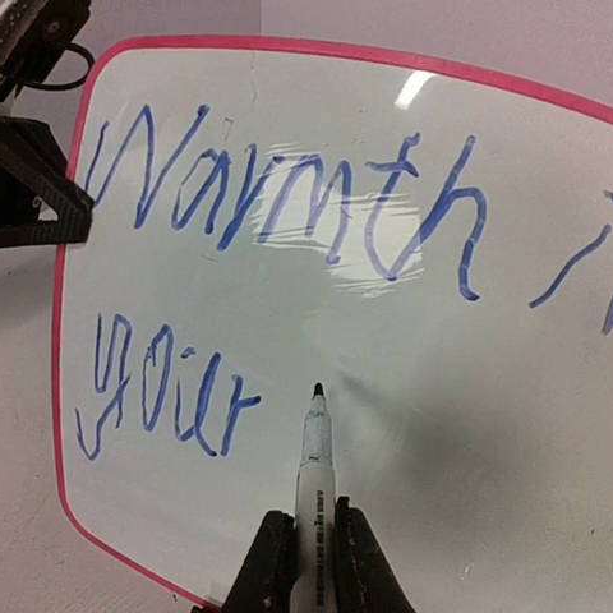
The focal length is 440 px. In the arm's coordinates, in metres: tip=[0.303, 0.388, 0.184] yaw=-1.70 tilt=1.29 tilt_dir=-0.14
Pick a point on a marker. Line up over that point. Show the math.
Marker: pixel (313, 593)
Spot straight below the gripper: (320, 527)
Error right in the image ≈ -0.003 m
Error up in the image ≈ -0.018 m
Image right, in the arm's axes = (cos(yaw), sin(yaw)) = (cos(-1.70), sin(-1.70)) = (-0.129, -0.992)
Image up, in the arm's axes = (-sin(yaw), cos(yaw)) = (0.992, -0.129)
Move = error right × image right + error up × image up = -0.003 × (-0.129, -0.992) + (-0.018) × (0.992, -0.129) = (-0.017, 0.005) m
Goal = tip + move = (0.303, 0.388) + (-0.017, 0.005) = (0.286, 0.393) m
Length of the move = √((-0.017)² + 0.005²) = 0.018 m
Already lined up (within 0.02 m)? 0.018 < 0.02, so yes
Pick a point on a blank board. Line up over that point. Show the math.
Blank board: pixel (483, 252)
Spot straight below the gripper: (320, 527)
Error right in the image ≈ 0.053 m
Error up in the image ≈ 0.075 m
Image right, in the arm's axes = (cos(yaw), sin(yaw)) = (cos(-1.70), sin(-1.70)) = (-0.129, -0.992)
Image up, in the arm's axes = (-sin(yaw), cos(yaw)) = (0.992, -0.129)
Move = error right × image right + error up × image up = 0.053 × (-0.129, -0.992) + 0.075 × (0.992, -0.129) = (0.068, -0.062) m
Goal = tip + move = (0.303, 0.388) + (0.068, -0.062) = (0.371, 0.326) m
Length of the move = √(0.068² + (-0.062)²) = 0.092 m
Already lined up (within 0.02 m)? 0.092 ≥ 0.02, so no
